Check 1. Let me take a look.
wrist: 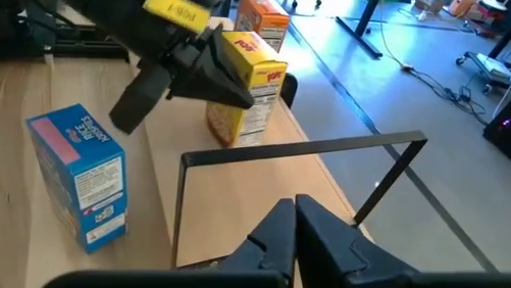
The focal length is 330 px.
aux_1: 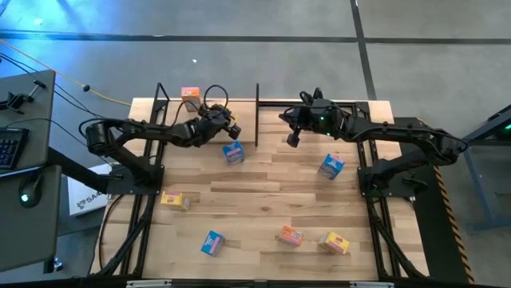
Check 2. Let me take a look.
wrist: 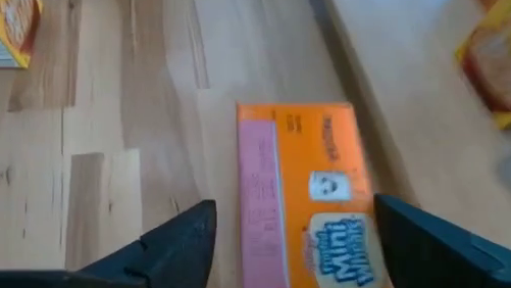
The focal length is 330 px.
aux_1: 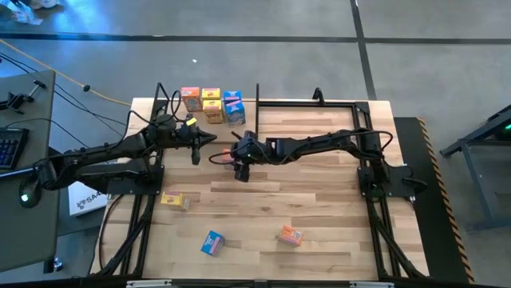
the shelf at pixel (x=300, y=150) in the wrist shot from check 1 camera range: 22.0 centimeters
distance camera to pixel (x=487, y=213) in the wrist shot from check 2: 19.3 centimeters
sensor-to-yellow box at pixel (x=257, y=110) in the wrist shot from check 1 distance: 35.6 centimeters
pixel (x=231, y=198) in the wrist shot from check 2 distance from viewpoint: 22.6 centimeters
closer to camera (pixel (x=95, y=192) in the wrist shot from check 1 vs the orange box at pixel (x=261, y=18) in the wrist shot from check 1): pixel (x=95, y=192) in the wrist shot from check 1
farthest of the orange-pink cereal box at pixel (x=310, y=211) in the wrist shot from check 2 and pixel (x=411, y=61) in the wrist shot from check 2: pixel (x=411, y=61) in the wrist shot from check 2
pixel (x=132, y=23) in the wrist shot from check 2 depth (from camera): 29.3 centimeters
